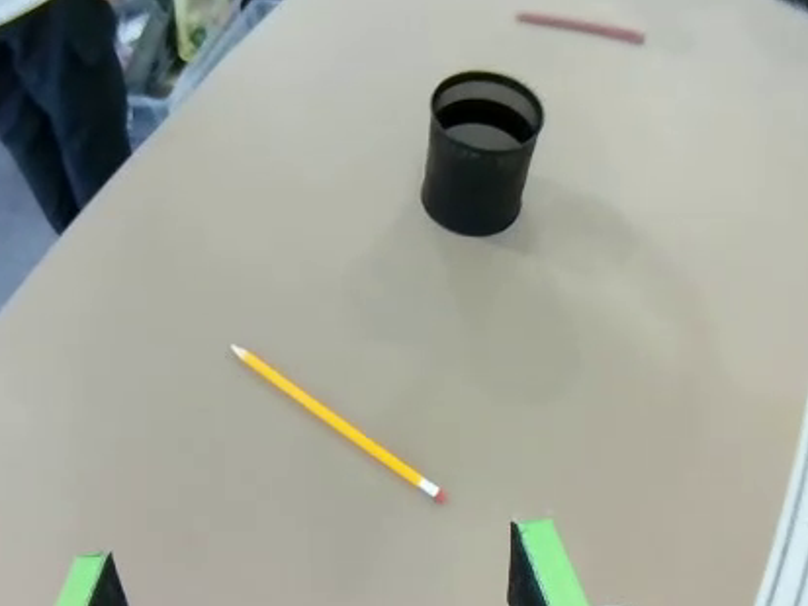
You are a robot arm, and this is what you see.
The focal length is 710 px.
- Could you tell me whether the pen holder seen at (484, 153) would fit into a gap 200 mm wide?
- yes
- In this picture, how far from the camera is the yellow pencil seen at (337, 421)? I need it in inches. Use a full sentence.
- The yellow pencil seen at (337, 421) appears at a camera distance of 18.7 in.
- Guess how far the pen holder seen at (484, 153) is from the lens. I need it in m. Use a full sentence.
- Looking through the camera, the pen holder seen at (484, 153) is about 0.458 m away.
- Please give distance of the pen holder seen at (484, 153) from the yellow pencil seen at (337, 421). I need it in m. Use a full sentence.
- The direct distance between the pen holder seen at (484, 153) and the yellow pencil seen at (337, 421) works out to 0.208 m.
